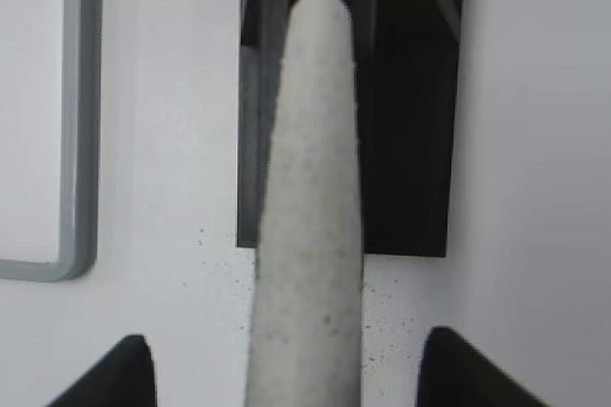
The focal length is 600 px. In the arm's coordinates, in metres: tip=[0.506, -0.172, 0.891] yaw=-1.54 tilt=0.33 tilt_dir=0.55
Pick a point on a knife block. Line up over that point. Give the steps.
Knife block: pixel (409, 119)
Spot straight below the gripper: (287, 381)
Error right in the picture ≈ 0.027 m
Error up in the picture ≈ 0.059 m
Picture right, in the arm's axes = (cos(yaw), sin(yaw)) = (cos(-1.54), sin(-1.54)) = (0.031, -1.000)
Picture up, in the arm's axes = (-sin(yaw), cos(yaw)) = (1.000, 0.031)
Move = error right × picture right + error up × picture up = 0.027 × (0.031, -1.000) + 0.059 × (1.000, 0.031) = (0.060, -0.025) m
New position = tip + move = (0.506, -0.172) + (0.060, -0.025) = (0.566, -0.197) m
Length of the move = √(0.060² + (-0.025)²) = 0.065 m
Lined up already (within 0.02 m)? 0.065 ≥ 0.02, so no
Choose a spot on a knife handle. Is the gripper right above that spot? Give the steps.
Knife handle: pixel (304, 303)
Spot straight below the gripper: (287, 381)
Error right in the picture ≈ 0.007 m
Error up in the picture ≈ 0.023 m
Picture right, in the arm's axes = (cos(yaw), sin(yaw)) = (cos(-1.54), sin(-1.54)) = (0.031, -1.000)
Picture up, in the arm's axes = (-sin(yaw), cos(yaw)) = (1.000, 0.031)
Move = error right × picture right + error up × picture up = 0.007 × (0.031, -1.000) + 0.023 × (1.000, 0.031) = (0.023, -0.006) m
New position = tip + move = (0.506, -0.172) + (0.023, -0.006) = (0.529, -0.178) m
Length of the move = √(0.023² + (-0.006)²) = 0.024 m
Lined up (within 0.02 m)? 0.024 ≥ 0.02, so no
